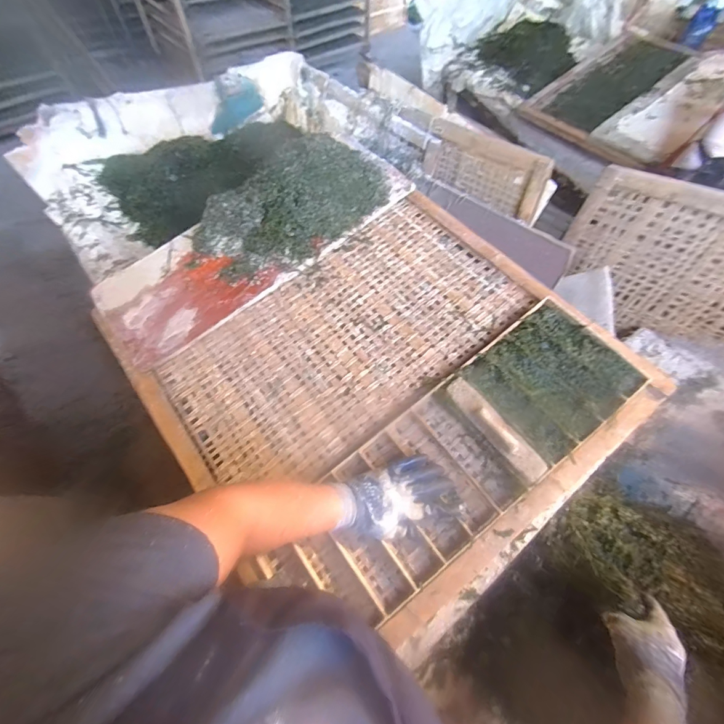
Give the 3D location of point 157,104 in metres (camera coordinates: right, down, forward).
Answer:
(-0.758, -0.954, 1.349)

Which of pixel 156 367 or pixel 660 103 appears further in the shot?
pixel 660 103

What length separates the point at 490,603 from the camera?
63.8cm

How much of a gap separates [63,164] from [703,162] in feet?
7.14

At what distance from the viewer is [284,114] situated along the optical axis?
1.56 m

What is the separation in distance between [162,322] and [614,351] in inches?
37.04

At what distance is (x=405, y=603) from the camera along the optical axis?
0.56m

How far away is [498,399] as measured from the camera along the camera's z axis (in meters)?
0.66

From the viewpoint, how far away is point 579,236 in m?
0.95

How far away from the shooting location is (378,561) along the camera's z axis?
60.4 centimetres

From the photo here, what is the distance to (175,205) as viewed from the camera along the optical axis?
124.9 centimetres

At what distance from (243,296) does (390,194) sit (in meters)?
0.45

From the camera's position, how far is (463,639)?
62.4 cm

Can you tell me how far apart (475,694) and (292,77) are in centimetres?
193.9

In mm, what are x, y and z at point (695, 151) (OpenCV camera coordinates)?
(1109, -697, 1195)

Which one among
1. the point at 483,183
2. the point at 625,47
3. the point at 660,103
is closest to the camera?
the point at 483,183

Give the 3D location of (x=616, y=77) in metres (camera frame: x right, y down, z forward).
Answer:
(1.269, -1.414, 1.796)

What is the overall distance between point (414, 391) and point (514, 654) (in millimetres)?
453

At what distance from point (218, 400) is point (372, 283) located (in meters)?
0.42

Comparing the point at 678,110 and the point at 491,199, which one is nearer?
the point at 491,199

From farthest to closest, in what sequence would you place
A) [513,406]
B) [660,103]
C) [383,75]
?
[660,103], [383,75], [513,406]

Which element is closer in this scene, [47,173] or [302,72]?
[47,173]

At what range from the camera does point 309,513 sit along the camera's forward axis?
477 mm
